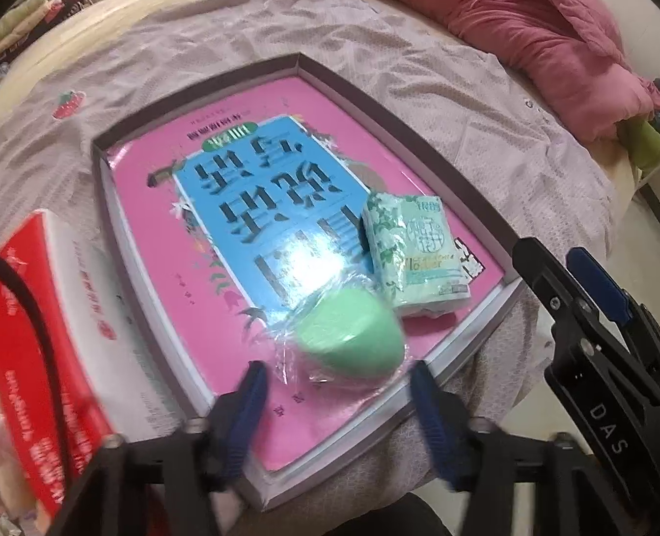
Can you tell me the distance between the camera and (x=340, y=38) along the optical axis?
12.32 inches

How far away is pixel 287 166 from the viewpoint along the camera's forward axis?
22.3cm

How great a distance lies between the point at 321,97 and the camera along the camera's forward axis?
10.51 inches

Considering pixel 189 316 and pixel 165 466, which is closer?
pixel 165 466

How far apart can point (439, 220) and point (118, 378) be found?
0.626 ft

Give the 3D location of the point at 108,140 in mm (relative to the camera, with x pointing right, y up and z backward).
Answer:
(-200, 118, -199)

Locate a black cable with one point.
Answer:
[11, 278]

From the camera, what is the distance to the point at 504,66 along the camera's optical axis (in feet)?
1.236

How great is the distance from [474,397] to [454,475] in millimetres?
127

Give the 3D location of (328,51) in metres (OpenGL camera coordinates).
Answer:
(-0.005, 0.269, -0.304)

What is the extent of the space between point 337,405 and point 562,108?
51.2 centimetres

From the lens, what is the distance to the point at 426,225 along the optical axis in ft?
0.577

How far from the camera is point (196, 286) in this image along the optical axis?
17.6cm

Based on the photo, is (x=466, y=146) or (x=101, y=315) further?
(x=466, y=146)

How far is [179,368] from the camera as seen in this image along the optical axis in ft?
0.491

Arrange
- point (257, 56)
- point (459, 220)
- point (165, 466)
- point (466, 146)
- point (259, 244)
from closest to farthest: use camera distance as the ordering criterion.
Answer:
point (165, 466), point (259, 244), point (459, 220), point (466, 146), point (257, 56)

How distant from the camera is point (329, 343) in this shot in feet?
0.406

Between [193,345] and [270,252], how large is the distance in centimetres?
7.6
